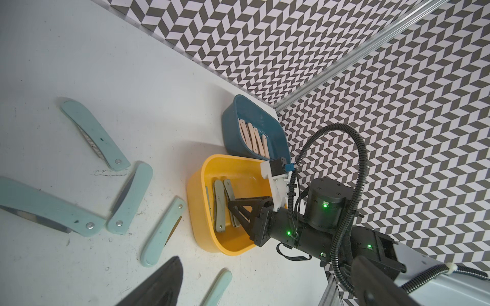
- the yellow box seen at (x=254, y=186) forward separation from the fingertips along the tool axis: 0.336 metres.
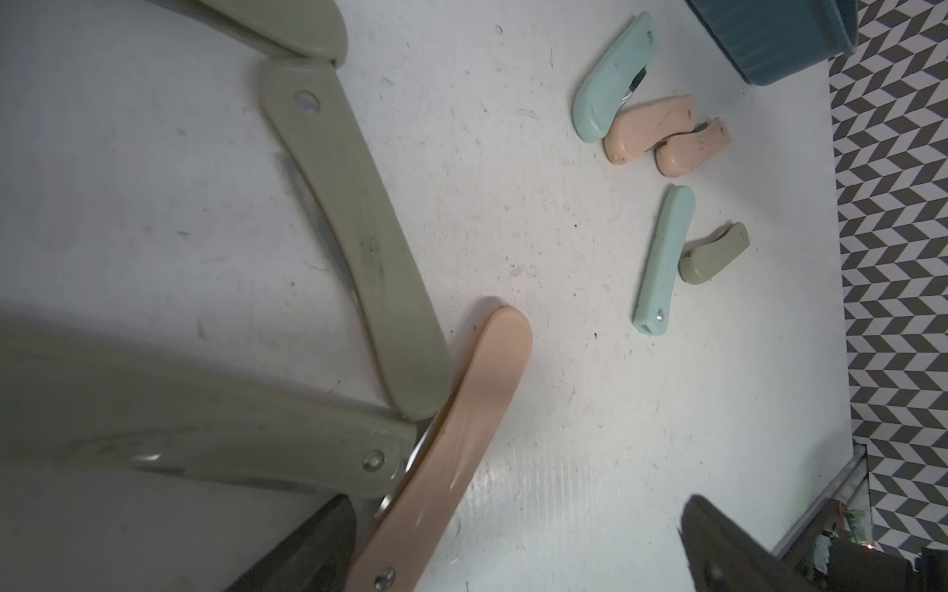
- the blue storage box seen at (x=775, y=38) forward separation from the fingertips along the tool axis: 0.262 metres.
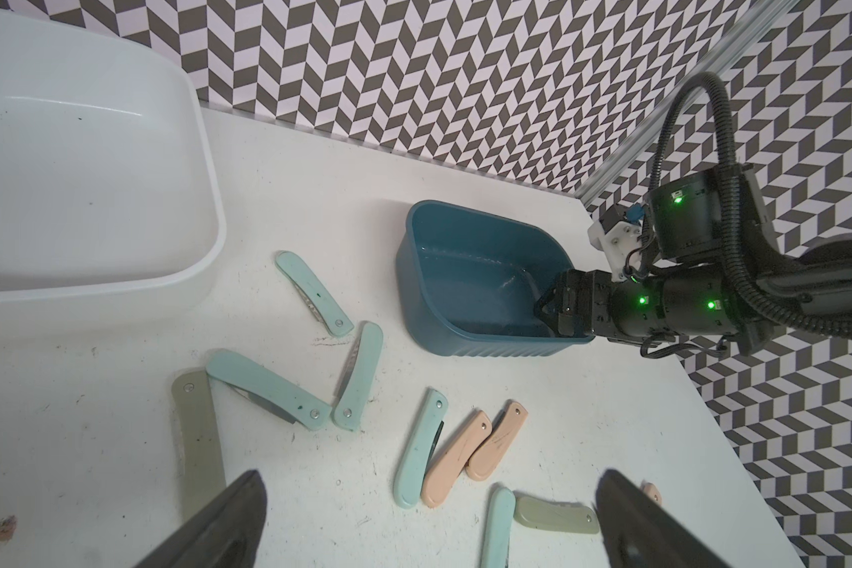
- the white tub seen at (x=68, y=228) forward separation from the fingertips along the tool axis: 0.187 metres.
